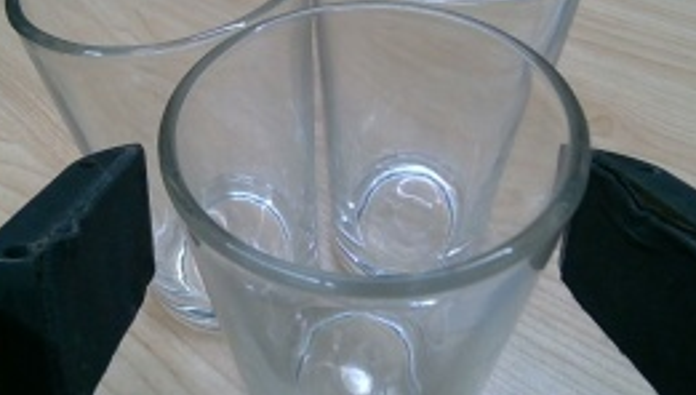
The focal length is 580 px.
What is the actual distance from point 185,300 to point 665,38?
25.1 centimetres

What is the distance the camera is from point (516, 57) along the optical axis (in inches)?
4.01

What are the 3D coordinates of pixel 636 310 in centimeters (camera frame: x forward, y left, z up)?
(8.5, -4.0, -1.6)

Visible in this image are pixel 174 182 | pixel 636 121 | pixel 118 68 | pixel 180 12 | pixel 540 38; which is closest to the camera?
pixel 174 182

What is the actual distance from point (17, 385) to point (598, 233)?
0.08 meters

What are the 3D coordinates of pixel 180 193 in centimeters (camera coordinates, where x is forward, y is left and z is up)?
(7.5, 2.2, 0.1)

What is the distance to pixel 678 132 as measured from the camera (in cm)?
24.1

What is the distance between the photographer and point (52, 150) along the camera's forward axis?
0.770 feet

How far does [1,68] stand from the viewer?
0.27m

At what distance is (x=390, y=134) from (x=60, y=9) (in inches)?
3.19

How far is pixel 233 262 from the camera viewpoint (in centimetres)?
7.2

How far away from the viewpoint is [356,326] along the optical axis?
0.08 metres

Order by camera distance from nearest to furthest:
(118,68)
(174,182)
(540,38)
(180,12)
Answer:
1. (174,182)
2. (118,68)
3. (540,38)
4. (180,12)

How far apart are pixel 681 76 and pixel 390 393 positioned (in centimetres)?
23.6

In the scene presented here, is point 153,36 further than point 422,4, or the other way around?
point 153,36

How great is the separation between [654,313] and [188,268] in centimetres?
11.5

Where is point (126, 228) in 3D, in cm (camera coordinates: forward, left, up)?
(8.7, 3.4, -0.5)

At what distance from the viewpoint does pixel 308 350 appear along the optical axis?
0.08 m

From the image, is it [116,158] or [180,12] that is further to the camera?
[180,12]

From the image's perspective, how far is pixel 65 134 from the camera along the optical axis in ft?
0.79

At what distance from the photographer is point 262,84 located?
111mm

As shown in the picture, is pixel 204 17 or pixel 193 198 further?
pixel 204 17

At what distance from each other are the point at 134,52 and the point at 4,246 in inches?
1.80
